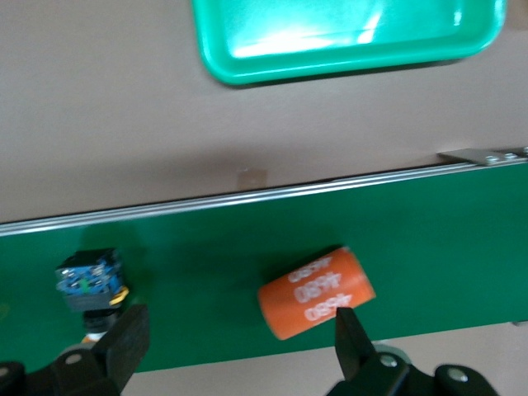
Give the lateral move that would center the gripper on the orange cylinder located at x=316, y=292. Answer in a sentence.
The lateral offset of the orange cylinder located at x=316, y=292 from the gripper fingertips is 48 millimetres to the right.
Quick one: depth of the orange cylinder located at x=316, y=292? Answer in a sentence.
The orange cylinder located at x=316, y=292 is at a depth of 232 millimetres.
